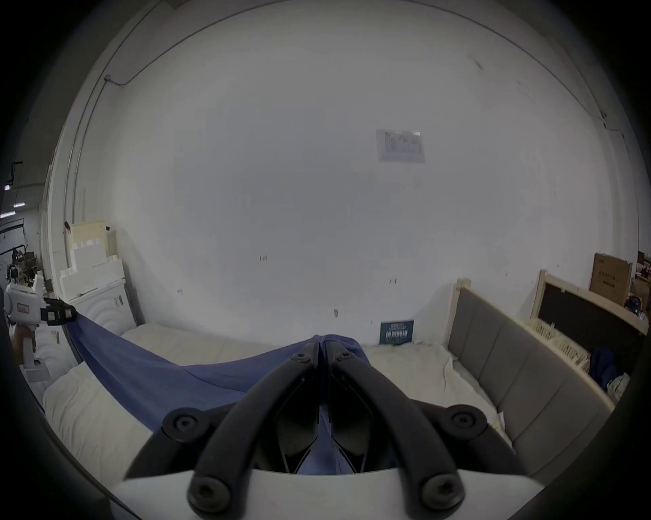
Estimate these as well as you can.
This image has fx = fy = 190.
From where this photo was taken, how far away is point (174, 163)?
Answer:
83.9 cm
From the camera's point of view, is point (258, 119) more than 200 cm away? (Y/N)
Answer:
N
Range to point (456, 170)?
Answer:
73.2 cm
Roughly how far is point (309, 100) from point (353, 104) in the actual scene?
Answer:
21.8 cm
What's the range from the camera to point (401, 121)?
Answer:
71.7 cm
